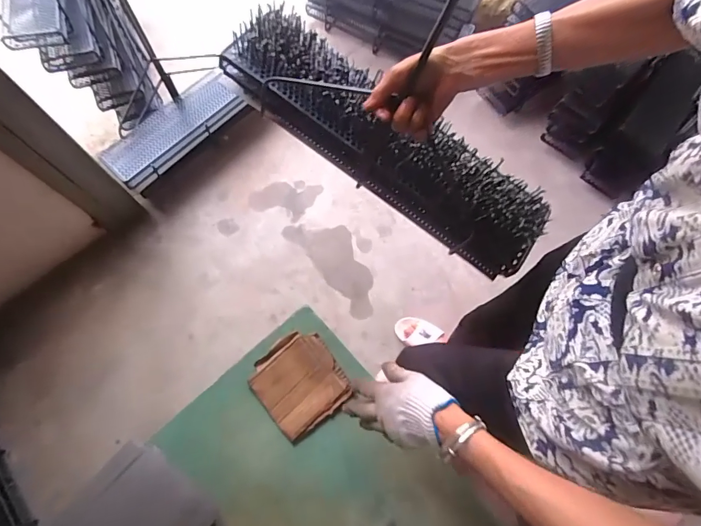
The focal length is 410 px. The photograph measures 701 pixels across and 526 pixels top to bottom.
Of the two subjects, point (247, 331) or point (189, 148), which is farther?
point (189, 148)

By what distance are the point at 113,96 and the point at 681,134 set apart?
1.92 m

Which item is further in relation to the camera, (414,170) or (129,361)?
(129,361)

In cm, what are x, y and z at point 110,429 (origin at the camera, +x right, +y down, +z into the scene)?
(-63.0, 43.6, 107.7)

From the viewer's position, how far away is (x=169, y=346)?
121.0 centimetres

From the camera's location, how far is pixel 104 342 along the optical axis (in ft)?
3.77

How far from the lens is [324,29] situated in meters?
1.80

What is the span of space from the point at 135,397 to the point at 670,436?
3.973ft

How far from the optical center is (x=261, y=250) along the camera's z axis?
4.578 feet

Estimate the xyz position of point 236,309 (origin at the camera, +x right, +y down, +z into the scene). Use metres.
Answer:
(-0.358, 0.146, 1.290)

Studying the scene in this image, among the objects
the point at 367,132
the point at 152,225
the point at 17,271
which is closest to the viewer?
the point at 367,132

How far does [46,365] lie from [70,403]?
116 millimetres

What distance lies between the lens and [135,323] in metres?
1.20

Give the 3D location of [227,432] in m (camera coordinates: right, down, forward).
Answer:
(-0.197, 0.270, 0.658)

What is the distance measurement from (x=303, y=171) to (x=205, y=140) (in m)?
0.35

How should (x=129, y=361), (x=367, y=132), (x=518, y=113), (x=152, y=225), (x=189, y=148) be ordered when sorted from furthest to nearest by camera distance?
1. (x=518, y=113)
2. (x=189, y=148)
3. (x=152, y=225)
4. (x=129, y=361)
5. (x=367, y=132)

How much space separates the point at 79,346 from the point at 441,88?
112.8 centimetres

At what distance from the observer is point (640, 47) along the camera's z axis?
427mm

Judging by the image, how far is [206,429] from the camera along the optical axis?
65.2 centimetres

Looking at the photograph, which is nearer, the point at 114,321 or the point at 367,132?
the point at 367,132

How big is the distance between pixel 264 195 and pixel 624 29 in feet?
3.89

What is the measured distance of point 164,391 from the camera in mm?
1166

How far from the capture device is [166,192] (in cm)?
139.2
